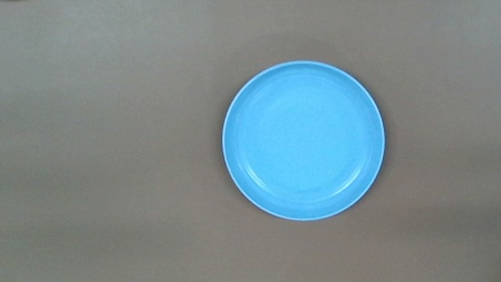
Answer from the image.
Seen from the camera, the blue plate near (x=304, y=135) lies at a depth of 527 mm.
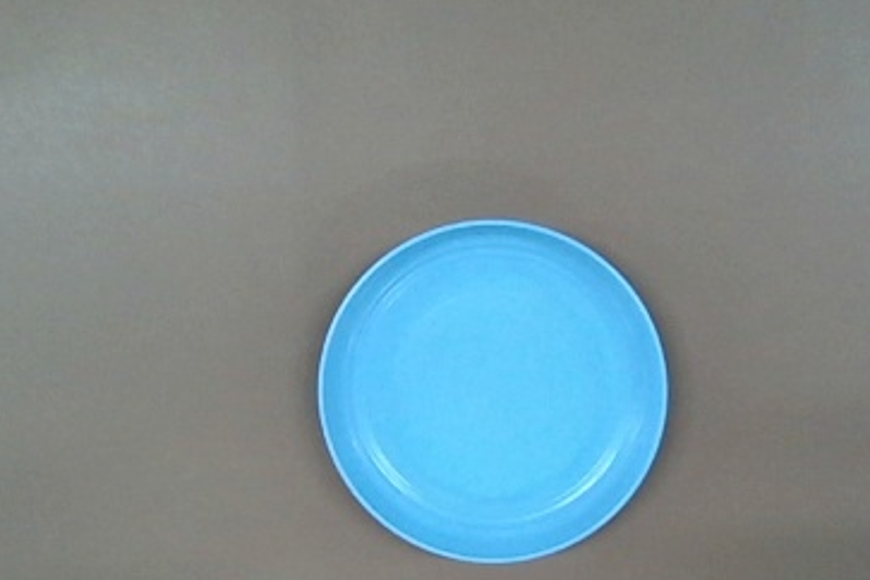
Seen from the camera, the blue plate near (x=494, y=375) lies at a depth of 541 mm.
